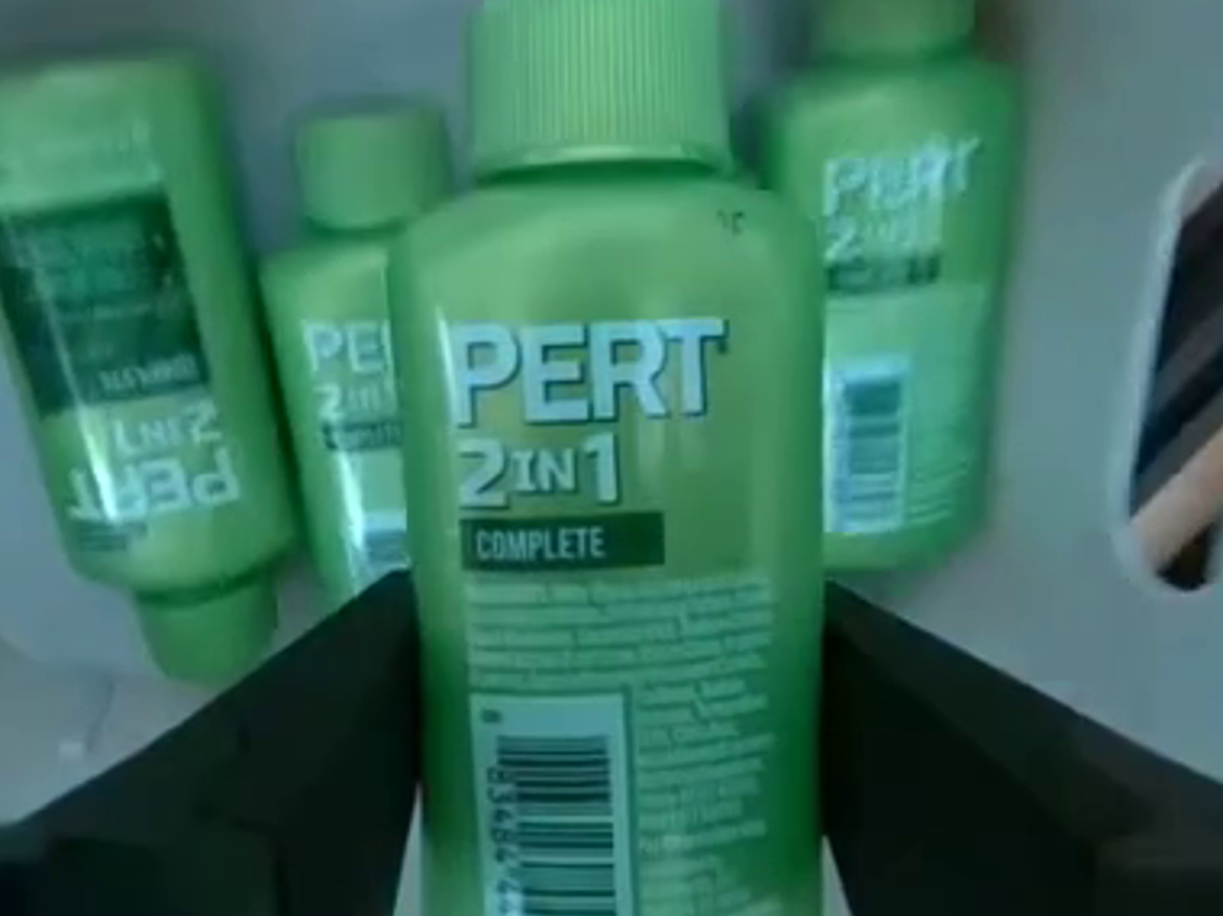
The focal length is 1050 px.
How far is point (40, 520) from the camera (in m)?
0.187
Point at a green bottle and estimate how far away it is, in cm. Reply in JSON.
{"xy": [608, 288], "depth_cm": 7.8}
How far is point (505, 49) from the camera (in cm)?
8.5
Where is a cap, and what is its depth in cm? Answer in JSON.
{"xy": [592, 43], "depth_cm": 8.2}
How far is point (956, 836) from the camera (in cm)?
7.3
